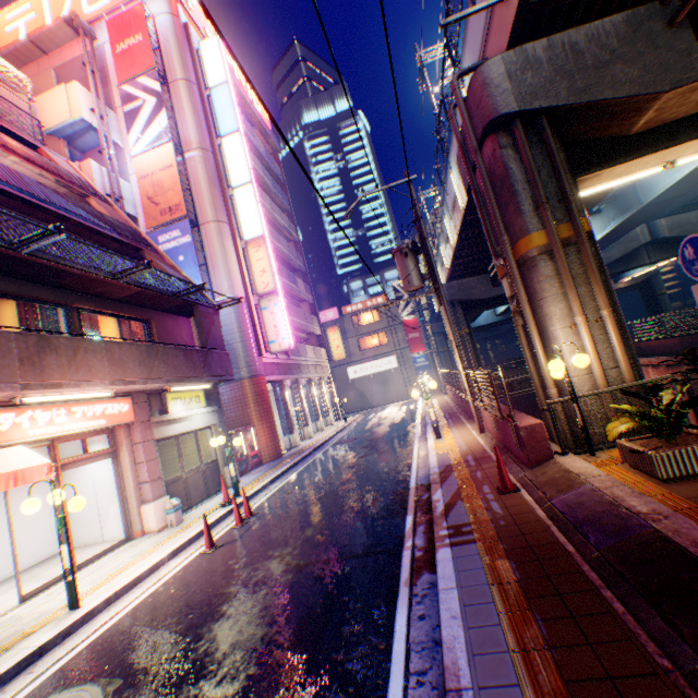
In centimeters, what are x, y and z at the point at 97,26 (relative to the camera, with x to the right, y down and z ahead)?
(-1581, -2027, 2195)

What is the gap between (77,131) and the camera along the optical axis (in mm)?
19906

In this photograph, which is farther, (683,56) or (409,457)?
(409,457)

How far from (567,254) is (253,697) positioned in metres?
9.58

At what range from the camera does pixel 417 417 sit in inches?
888

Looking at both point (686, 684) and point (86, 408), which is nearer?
point (686, 684)

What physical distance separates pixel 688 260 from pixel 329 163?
3206 inches

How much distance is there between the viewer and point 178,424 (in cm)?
1198

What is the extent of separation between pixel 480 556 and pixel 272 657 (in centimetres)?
289

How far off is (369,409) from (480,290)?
18226mm

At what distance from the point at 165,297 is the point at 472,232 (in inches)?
659

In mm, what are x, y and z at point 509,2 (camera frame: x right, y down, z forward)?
(3389, -7294, 7352)

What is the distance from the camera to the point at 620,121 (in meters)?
8.23

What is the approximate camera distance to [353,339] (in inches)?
1704

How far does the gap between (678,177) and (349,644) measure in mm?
20984

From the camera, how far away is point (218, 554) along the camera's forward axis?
25.6ft

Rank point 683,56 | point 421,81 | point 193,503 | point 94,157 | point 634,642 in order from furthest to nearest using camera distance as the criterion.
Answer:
point 94,157 → point 421,81 → point 193,503 → point 683,56 → point 634,642

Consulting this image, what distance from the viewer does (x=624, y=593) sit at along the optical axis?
136 inches

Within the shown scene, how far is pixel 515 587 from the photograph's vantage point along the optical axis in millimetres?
3969

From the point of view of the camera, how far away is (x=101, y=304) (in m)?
10.8

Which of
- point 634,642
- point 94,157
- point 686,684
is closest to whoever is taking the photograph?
point 686,684

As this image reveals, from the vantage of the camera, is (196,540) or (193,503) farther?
(193,503)

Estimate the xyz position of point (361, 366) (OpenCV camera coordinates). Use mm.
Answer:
(1533, 2199, 42656)
